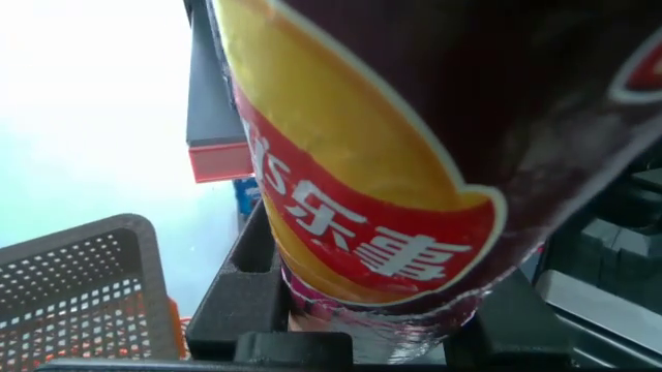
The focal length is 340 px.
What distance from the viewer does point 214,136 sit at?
352mm

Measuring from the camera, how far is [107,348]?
13.73 inches

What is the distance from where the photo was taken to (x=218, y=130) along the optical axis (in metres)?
0.36

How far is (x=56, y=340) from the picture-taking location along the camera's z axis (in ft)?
1.14
